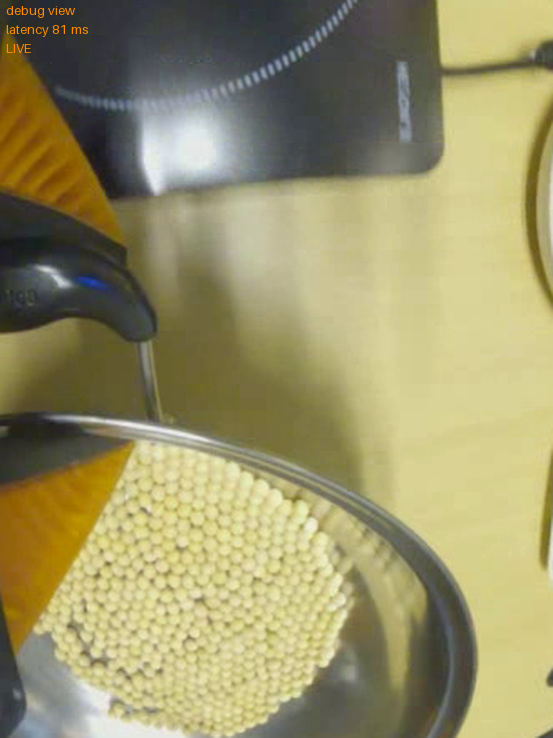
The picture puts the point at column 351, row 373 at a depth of 0.287 meters.
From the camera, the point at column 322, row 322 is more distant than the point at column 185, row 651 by 0.046 meters.
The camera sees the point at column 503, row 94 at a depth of 0.251 meters.
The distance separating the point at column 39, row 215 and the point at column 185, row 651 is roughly 0.209 meters.
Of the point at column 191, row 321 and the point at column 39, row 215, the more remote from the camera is the point at column 191, row 321.
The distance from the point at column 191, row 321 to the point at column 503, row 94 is 0.234 meters.
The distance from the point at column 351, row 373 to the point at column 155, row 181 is 0.152 meters.
